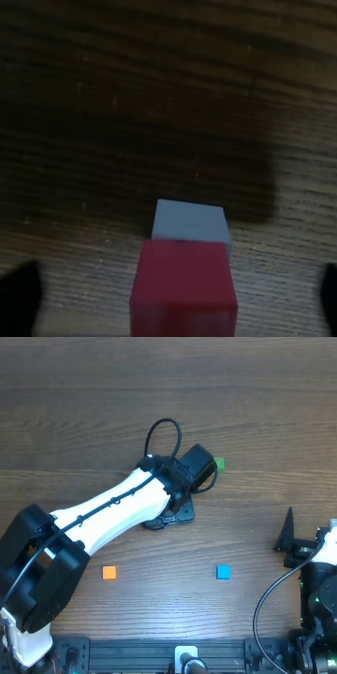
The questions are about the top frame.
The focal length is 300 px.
Estimate the straight-line distance from the gripper tips to the red cube near 184,285. (in centimetres) Just the number.
1.3
